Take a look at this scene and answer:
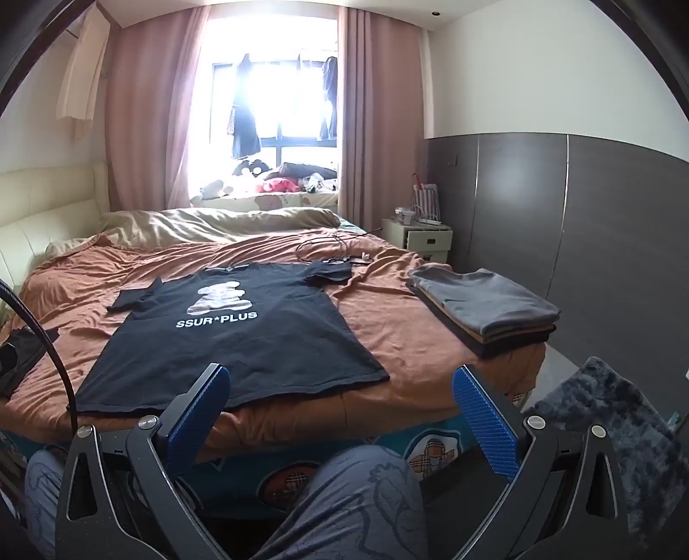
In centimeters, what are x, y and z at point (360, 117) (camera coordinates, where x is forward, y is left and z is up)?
(169.5, -14.1, 126.9)

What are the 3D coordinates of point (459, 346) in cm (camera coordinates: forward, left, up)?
(47.5, -22.8, -10.9)

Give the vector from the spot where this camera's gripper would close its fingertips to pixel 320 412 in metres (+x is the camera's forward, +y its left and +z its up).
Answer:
(0.214, 0.029, -0.133)

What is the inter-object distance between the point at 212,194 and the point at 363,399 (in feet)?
6.217

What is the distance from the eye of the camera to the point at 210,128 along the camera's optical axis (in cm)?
173.1

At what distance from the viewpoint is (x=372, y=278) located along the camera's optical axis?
2.652 ft

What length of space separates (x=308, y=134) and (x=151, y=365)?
7.990 ft

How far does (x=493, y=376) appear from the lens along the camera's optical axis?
44.1cm

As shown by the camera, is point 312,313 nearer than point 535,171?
Yes

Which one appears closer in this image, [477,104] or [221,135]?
[477,104]

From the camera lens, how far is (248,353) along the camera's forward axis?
440 mm

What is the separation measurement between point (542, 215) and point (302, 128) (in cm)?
210.1

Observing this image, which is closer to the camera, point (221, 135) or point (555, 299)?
point (555, 299)

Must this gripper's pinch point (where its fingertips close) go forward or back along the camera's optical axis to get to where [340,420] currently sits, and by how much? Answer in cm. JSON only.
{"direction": "forward", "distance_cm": 21.9}

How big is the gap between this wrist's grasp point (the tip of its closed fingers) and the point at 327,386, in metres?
0.258

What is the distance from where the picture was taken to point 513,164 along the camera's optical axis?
4.020 feet

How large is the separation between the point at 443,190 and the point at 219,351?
2019mm

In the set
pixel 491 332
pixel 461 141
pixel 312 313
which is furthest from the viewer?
pixel 461 141

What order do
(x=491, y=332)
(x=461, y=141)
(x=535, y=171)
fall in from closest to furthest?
(x=491, y=332) → (x=535, y=171) → (x=461, y=141)

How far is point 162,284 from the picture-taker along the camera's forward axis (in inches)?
30.34

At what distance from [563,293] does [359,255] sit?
3.620ft

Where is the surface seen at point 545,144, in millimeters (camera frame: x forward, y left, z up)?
(974, -1106, 782)

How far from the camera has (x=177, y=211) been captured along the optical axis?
4.468 ft

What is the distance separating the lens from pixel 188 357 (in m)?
0.415

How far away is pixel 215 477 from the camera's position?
1.079ft

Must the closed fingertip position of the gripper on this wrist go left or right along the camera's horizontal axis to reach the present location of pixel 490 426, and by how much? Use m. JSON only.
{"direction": "right", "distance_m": 0.053}

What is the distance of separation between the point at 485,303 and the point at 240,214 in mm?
1357
